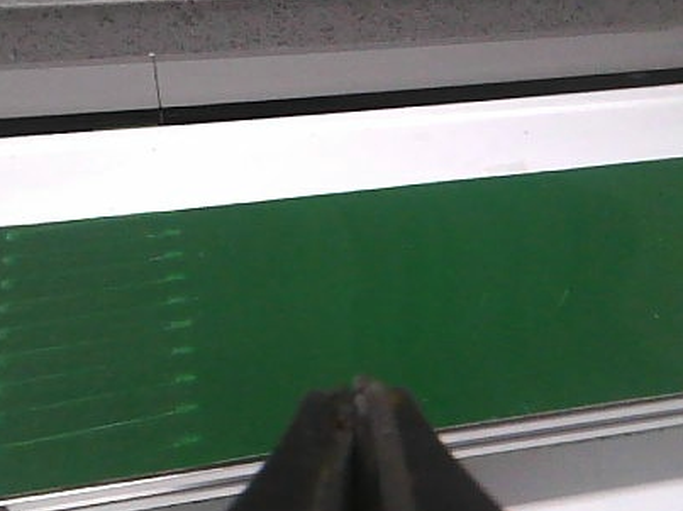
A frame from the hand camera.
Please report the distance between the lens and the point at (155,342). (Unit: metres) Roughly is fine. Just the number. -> 0.36
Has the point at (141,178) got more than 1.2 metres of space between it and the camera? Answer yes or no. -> No
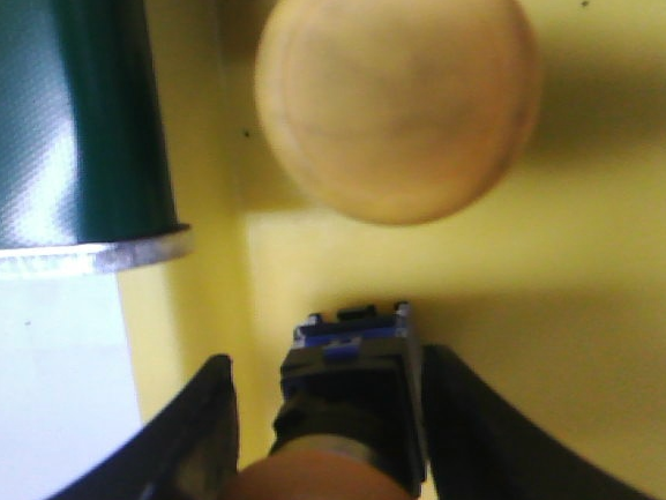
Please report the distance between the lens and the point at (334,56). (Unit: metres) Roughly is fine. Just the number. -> 0.08
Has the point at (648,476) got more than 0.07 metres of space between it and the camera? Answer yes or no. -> Yes
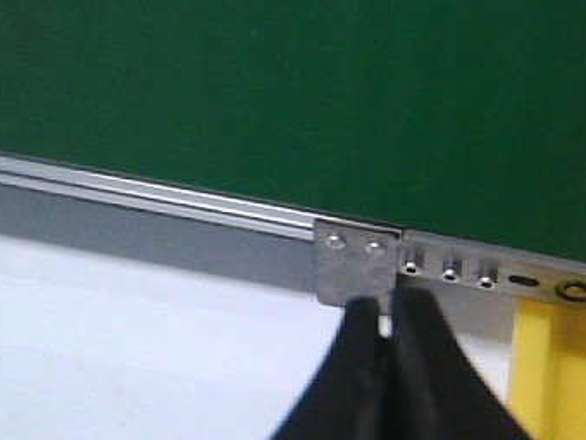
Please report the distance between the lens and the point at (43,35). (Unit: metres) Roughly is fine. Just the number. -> 0.38
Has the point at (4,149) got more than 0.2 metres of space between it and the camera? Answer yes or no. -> Yes
